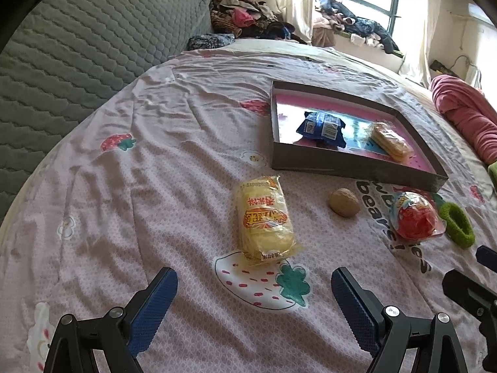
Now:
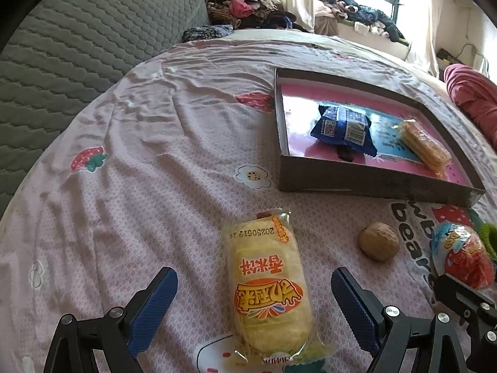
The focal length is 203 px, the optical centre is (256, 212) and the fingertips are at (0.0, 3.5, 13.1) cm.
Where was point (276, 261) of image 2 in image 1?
[270, 199]
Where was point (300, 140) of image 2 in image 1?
[289, 137]
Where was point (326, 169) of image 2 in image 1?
[307, 153]
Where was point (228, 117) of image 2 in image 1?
[234, 118]
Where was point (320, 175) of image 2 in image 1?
[301, 158]
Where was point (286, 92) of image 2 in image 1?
[280, 100]
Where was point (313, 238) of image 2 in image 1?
[295, 196]
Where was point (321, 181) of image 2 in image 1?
[302, 161]
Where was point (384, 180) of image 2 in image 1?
[352, 165]
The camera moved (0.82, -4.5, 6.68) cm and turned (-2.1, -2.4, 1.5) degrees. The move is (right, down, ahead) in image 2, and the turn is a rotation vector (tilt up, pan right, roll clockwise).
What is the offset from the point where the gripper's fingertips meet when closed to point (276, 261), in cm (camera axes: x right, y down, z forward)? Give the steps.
Match in image 1: (270, 199)
Lens distortion: small
With the camera's turn undone = (270, 199) rotated by (2.1, 2.4, -1.5) degrees = (278, 191)
Disparity in y = 191 - 261 = -70 px
Pixels from centre = 191 - 212 = -21 px
Depth = (focal length * move down - pixels from centre * move ahead) / disparity = (203 * (-4.5) - (-21) * 6.68) / (-70) = (-913.5 - (-140.28)) / (-70) = -773.22 / (-70) = 11.0 cm
Right of the camera = (x - centre x) * depth / focal length = (276 - 256) * 11.0 / 203 = 1.1 cm
Down from the camera = (y - centre y) * depth / focal length = (261 - 212) * 11.0 / 203 = 2.7 cm
Offset = (right, down, depth) - fingertips = (1.1, 2.7, 11.0) - (0.0, 3.5, 13.1) = (1.1, -0.8, -2.1) cm
If I closed now, would that point be between the fingertips? maybe
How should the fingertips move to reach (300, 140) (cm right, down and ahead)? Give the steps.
Match in image 1: (289, 137)
Lens distortion: too large to triangulate
Depth by eye ≈ 20.0 cm
Right of the camera ≈ 4.6 cm
Down from the camera ≈ -7.6 cm
Offset = (right, down, depth) - fingertips = (4.6, -7.6, 20.0) - (0.0, 3.5, 13.1) = (4.6, -11.1, 6.9) cm
If I closed now, would that point be between the fingertips? no
